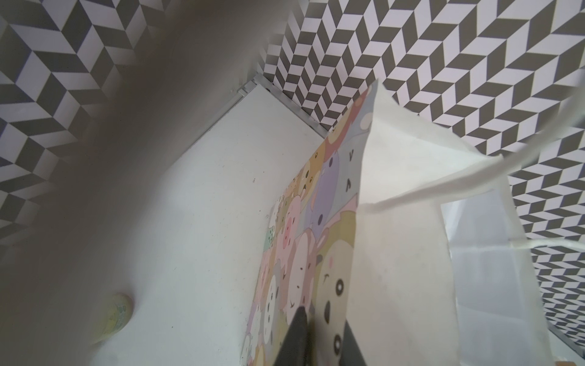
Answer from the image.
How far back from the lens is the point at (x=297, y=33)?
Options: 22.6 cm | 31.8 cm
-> 31.8 cm
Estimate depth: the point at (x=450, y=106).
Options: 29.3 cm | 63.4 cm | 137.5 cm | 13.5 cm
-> 29.3 cm
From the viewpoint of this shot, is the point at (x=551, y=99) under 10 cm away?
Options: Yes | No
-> No
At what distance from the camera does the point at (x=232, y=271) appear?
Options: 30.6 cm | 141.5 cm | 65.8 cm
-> 30.6 cm
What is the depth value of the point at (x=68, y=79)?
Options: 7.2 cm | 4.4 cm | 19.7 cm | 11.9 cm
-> 19.7 cm
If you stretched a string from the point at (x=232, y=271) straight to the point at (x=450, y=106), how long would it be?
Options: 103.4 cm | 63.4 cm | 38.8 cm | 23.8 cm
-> 38.8 cm
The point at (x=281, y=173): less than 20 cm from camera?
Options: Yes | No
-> No
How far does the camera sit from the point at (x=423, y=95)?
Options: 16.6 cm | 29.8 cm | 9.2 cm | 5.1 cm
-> 29.8 cm
